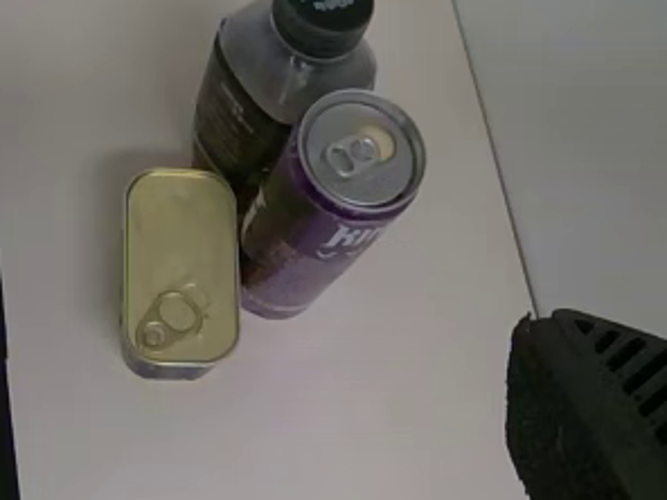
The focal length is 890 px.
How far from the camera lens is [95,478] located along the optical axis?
426 millimetres

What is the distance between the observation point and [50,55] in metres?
0.499

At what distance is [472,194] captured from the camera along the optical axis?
21.71 inches

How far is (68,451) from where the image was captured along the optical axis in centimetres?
42.7

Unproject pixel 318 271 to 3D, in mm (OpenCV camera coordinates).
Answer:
(-7, 10, 408)

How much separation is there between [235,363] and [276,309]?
3.6cm

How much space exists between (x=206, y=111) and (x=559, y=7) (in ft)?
0.680

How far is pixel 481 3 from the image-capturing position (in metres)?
0.570

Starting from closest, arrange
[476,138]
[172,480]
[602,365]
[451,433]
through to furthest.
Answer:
[602,365] → [172,480] → [451,433] → [476,138]

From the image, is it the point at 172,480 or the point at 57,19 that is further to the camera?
the point at 57,19

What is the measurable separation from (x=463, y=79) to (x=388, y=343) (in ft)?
0.616

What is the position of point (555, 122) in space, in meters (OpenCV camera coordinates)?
(0.124, -0.072, 0.513)

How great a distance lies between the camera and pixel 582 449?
8.7 centimetres

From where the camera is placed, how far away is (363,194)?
1.160ft

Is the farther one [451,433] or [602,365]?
[451,433]

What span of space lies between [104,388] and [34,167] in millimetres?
127

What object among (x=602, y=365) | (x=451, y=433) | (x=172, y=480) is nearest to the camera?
(x=602, y=365)

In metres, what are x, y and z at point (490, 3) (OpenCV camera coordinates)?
(0.096, -0.153, 0.562)

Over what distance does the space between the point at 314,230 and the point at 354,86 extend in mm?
72

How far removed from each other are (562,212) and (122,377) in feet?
0.854

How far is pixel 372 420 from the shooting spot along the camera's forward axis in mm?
481

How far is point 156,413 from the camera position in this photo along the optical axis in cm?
44.6

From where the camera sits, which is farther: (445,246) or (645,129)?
(445,246)
